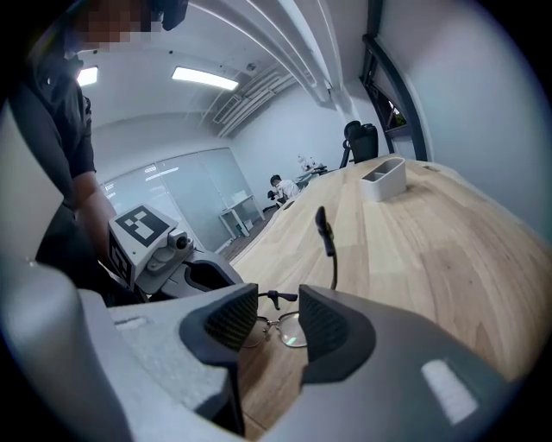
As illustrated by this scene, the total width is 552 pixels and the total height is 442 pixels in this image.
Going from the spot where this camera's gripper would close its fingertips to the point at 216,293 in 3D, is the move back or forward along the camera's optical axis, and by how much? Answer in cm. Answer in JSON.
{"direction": "back", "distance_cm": 3.4}

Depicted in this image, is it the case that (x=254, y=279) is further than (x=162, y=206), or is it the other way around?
(x=162, y=206)

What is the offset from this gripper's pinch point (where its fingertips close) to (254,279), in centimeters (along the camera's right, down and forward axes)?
(-4.5, 8.0, 16.7)

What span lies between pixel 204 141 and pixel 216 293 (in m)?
4.109

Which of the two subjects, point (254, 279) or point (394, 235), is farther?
point (254, 279)

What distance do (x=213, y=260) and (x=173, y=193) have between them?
3085 millimetres

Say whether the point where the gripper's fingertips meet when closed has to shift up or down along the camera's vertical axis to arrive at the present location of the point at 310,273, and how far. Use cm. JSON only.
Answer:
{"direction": "down", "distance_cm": 4.2}

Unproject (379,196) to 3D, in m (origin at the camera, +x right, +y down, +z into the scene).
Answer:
(0.282, -0.065, 0.305)

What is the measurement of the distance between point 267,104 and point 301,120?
1050mm

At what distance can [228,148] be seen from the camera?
11.768 ft

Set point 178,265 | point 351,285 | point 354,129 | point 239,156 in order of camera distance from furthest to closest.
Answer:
point 239,156 > point 354,129 > point 351,285 > point 178,265

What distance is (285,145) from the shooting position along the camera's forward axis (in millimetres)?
3093

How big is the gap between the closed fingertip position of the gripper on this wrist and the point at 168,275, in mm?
123

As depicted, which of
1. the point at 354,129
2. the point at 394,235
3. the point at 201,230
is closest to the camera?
the point at 394,235

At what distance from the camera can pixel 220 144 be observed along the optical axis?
3.347 meters

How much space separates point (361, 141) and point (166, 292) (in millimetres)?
1494

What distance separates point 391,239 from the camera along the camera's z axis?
0.188m

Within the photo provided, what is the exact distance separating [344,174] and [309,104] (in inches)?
114.06

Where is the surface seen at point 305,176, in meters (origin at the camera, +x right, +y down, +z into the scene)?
(0.656, -1.008, 2.896)

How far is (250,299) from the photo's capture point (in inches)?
3.49

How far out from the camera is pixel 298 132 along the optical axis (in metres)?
2.822

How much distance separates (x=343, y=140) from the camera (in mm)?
2474

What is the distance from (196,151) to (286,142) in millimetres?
2332

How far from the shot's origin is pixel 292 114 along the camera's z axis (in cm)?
266.5

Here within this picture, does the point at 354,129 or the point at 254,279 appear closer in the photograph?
the point at 254,279

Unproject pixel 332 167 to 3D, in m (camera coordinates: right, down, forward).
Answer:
(1.319, -1.270, 2.858)

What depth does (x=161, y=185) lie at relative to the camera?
2.132m
